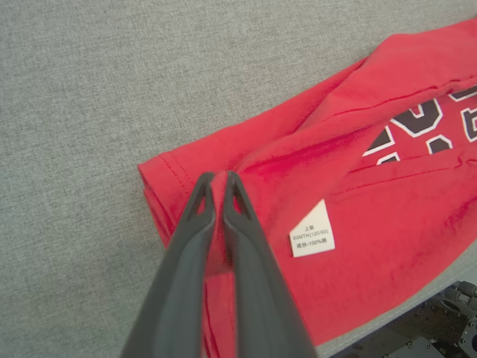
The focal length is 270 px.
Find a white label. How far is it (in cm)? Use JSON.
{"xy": [312, 235], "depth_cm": 16.3}
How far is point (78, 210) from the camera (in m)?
0.15
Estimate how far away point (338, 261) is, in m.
0.17
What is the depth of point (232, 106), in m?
0.17
